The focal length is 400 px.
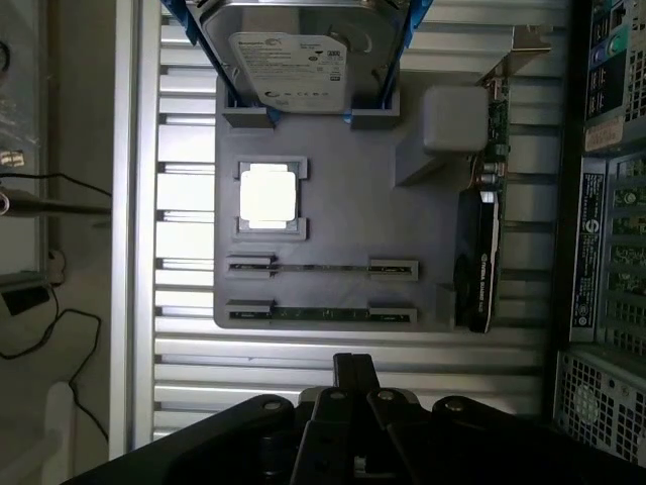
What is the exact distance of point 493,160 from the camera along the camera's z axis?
0.244m

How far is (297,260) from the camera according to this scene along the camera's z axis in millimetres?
317

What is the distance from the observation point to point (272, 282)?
0.318 m

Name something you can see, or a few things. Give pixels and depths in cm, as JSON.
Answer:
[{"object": "grey tray", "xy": [343, 217], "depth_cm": 31.5}, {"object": "ram", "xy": [321, 314], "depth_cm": 31.8}, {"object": "table", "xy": [182, 354], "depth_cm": 33.0}, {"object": "expansion card", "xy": [479, 268], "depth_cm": 24.4}, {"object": "hard drive", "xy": [299, 61], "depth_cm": 22.2}, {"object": "processor", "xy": [270, 194], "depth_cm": 30.3}]

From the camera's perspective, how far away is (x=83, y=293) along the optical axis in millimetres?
1196

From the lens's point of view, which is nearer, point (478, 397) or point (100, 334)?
point (478, 397)

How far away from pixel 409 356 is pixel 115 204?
10.67 inches

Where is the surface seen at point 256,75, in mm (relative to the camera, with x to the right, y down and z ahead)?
(-40, -105, 241)

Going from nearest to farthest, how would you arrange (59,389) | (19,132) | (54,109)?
(19,132), (54,109), (59,389)

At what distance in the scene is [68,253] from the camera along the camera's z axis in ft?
3.917

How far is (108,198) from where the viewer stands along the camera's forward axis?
1.163 m

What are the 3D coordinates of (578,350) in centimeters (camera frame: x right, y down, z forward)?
(19.3, 7.7, 29.5)

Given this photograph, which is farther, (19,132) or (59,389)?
(59,389)

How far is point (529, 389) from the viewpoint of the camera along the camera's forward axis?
12.69 inches

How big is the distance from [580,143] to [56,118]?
1.312m

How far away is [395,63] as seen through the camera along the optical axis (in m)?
0.223

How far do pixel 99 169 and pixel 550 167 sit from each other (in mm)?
1197

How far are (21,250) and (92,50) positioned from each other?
0.603m
